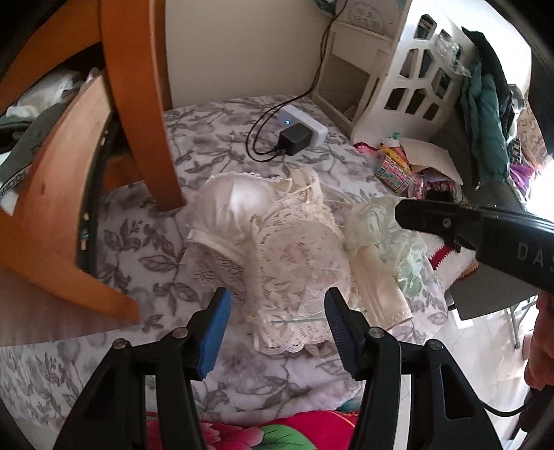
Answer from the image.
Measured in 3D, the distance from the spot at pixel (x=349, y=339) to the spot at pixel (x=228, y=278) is 8 inches.
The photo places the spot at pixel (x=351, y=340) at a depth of 3 inches.
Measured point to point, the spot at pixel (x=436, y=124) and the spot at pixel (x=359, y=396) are 31 inches apart.
